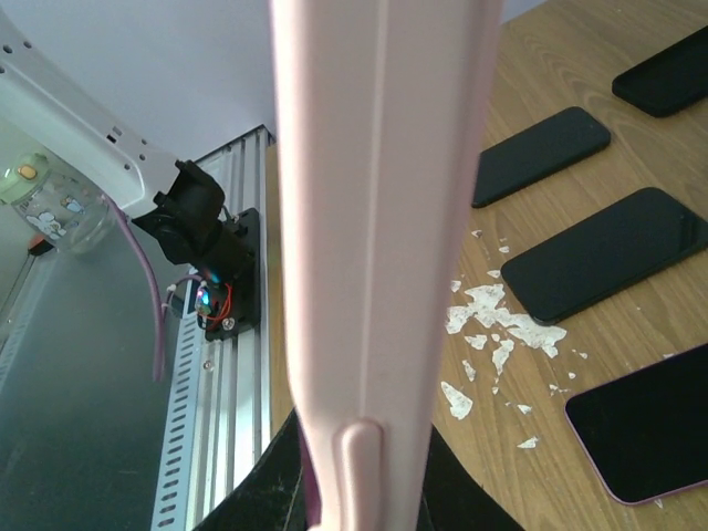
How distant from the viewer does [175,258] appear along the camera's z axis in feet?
1.564

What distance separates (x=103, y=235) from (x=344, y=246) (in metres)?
0.852

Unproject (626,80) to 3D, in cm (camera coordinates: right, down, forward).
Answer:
(28.1, -19.4, 44.4)

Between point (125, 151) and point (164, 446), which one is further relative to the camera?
point (164, 446)

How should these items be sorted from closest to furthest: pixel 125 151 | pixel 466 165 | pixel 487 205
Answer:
pixel 466 165 < pixel 125 151 < pixel 487 205

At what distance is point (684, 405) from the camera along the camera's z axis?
0.269 metres

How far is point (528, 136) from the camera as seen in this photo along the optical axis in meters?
0.459

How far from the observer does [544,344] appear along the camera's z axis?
1.097 feet

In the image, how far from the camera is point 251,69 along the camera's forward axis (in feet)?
2.223

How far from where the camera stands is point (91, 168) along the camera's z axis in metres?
0.390

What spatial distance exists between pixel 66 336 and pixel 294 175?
737 mm

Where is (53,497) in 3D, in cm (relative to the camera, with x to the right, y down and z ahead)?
(-32.6, 24.8, 46.2)

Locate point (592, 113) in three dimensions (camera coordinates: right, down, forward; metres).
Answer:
(0.247, -0.160, 0.447)

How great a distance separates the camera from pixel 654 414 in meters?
0.274

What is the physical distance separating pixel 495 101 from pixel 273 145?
0.349 m

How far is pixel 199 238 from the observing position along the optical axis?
0.454 m

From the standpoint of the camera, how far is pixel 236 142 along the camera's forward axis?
76.7cm

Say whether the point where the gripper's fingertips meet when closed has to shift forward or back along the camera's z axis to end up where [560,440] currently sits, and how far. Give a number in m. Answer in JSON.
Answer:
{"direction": "forward", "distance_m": 0.197}

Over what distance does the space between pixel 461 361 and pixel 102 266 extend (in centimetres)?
62.9

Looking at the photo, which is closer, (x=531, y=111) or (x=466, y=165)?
(x=466, y=165)

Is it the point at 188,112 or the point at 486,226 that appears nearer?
the point at 486,226

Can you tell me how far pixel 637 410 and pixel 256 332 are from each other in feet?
1.165

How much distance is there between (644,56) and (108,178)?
0.563 meters

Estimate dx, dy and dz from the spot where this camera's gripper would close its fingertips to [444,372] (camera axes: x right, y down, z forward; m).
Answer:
(0.072, 0.054, 0.261)

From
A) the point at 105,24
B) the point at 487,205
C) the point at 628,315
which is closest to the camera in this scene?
the point at 628,315

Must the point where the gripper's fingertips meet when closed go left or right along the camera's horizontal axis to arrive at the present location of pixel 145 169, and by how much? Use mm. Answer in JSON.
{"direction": "left", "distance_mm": 199}

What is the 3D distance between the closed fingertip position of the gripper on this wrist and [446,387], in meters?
0.270
